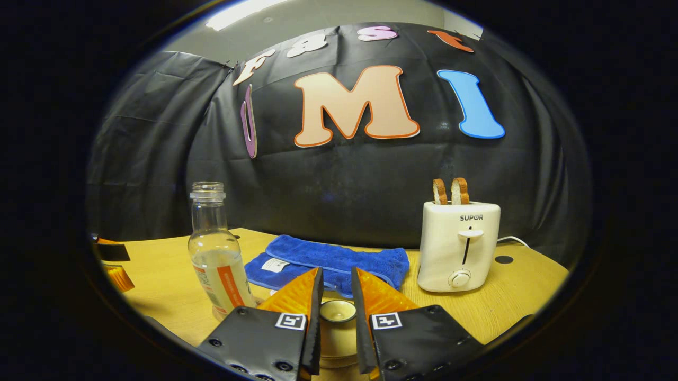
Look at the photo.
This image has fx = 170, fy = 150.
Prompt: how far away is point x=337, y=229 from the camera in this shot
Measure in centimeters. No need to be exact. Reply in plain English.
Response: 52 cm.

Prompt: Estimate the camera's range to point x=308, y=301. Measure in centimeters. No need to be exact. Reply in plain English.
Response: 8 cm or so.

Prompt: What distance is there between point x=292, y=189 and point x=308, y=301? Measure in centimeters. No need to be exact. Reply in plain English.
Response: ~50 cm

